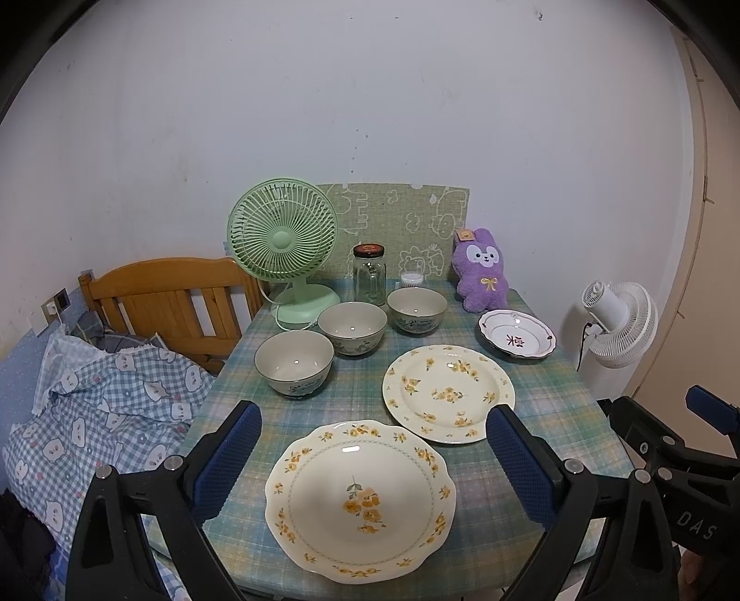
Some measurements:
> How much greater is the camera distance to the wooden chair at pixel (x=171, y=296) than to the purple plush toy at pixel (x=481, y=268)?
142 mm.
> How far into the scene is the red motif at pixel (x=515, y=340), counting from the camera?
554 mm.
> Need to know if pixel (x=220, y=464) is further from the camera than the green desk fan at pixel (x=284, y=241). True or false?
False.
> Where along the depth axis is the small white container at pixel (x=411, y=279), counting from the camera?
656 mm.
